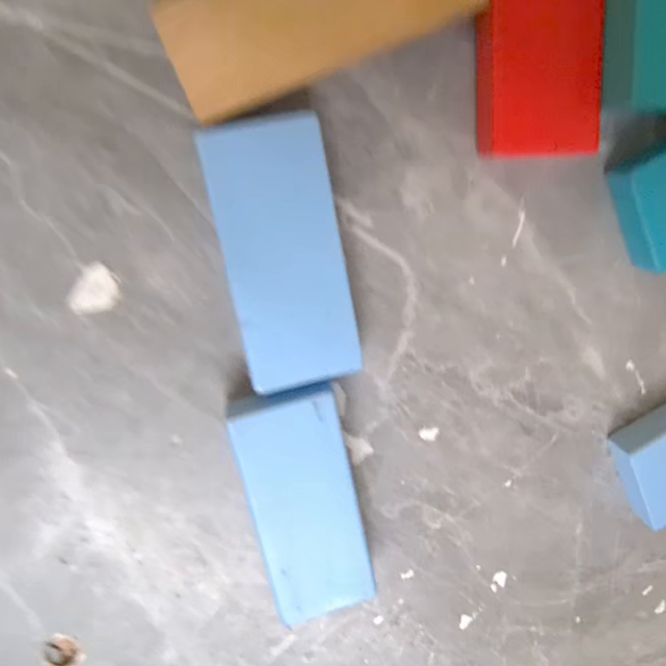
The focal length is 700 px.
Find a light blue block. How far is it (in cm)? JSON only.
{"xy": [263, 154], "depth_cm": 16.2}
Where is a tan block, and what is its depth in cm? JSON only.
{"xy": [263, 29], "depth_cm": 15.6}
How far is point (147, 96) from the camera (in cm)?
16.6
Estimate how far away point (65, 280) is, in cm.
17.2
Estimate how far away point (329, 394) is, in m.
0.181
